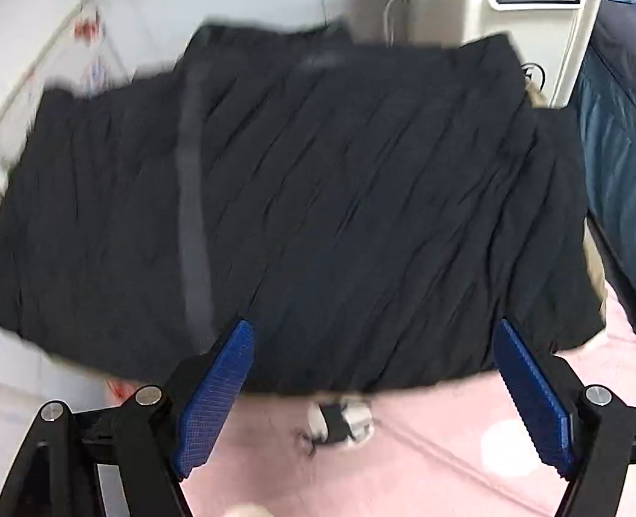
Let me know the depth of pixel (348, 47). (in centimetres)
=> about 25.2 cm
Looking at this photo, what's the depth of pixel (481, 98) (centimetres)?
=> about 21.7 cm
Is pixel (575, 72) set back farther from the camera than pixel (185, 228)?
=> yes
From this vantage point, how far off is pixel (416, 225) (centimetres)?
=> about 20.4 cm
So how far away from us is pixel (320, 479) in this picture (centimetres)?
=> about 35.7 cm
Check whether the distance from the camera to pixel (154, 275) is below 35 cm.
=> yes
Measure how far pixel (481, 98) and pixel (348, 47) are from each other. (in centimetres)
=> about 11.0 cm
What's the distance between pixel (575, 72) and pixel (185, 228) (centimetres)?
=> about 87.9 cm
